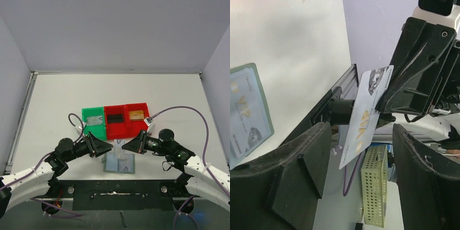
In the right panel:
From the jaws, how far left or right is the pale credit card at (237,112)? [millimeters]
left: 139mm
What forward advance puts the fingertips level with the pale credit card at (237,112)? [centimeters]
roughly 5.6cm
